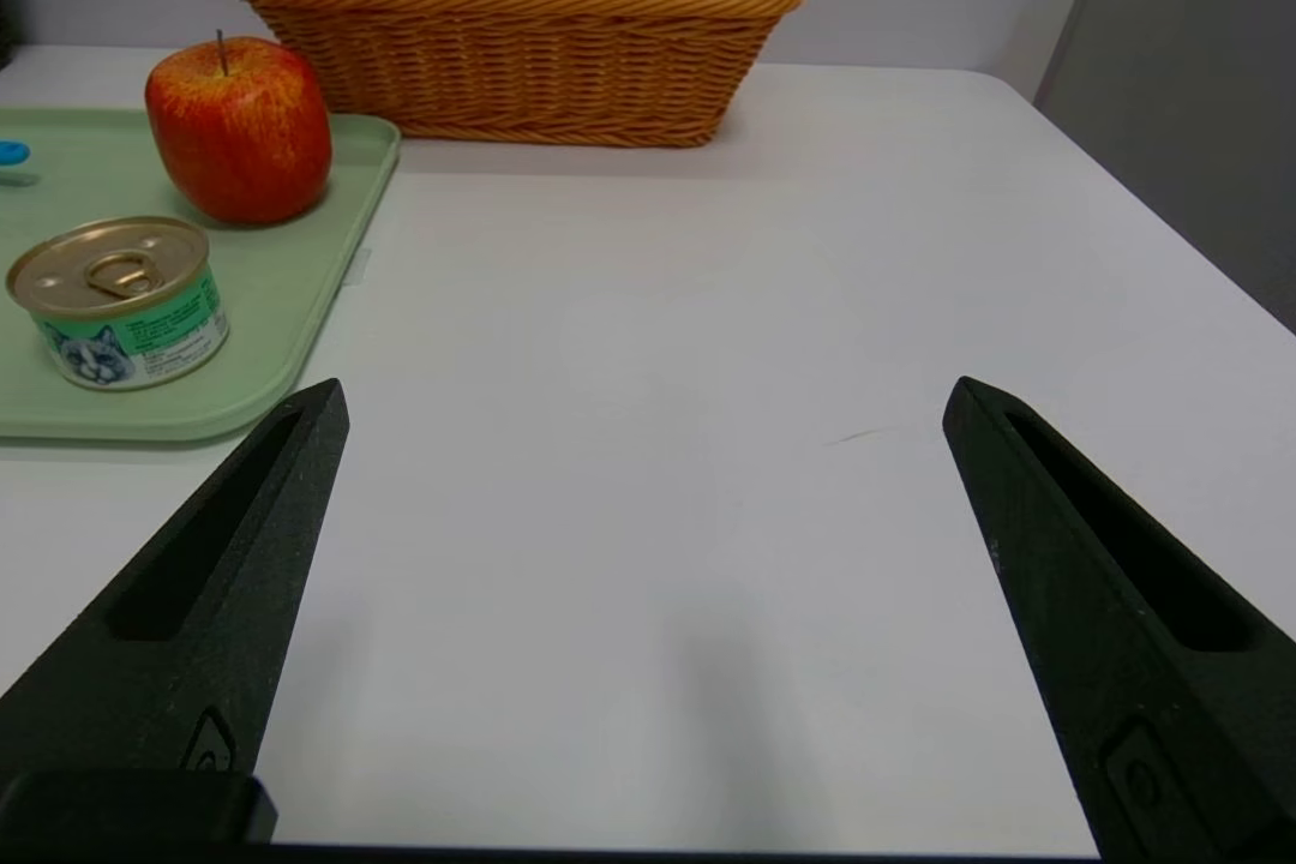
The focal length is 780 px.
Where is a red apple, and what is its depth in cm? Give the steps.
Position in the image: (237, 103)
Endpoints: (159, 153), (325, 111)
Apparent span = sqrt((325 - 159)^2 + (153 - 111)^2) = 171 px
Physical span ≈ 7.3 cm
Distance from the camera = focal length * physical span / apparent span = 780 * 7.3 / 171 = 33.3 cm
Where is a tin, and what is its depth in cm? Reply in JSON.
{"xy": [114, 286], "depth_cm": 26.7}
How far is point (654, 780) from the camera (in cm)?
18.1
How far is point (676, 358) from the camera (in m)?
0.303
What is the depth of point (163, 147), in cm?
33.5
